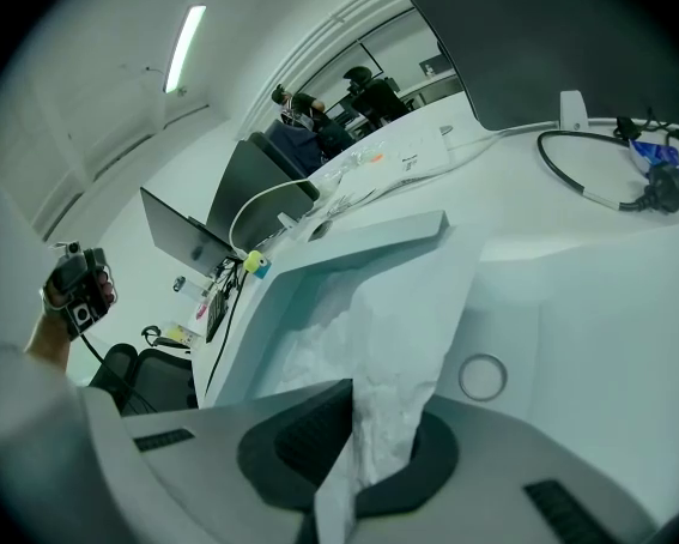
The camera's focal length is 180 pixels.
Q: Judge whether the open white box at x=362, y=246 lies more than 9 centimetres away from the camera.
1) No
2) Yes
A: 2
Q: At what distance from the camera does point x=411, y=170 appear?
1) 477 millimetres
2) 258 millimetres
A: 2
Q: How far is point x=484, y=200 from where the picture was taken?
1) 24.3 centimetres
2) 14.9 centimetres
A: 2
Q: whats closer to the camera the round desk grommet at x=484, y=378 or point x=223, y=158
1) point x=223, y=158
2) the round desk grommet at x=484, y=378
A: 2
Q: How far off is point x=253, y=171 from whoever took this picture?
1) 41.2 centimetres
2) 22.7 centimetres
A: 1
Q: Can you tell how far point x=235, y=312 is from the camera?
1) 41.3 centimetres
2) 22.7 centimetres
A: 1
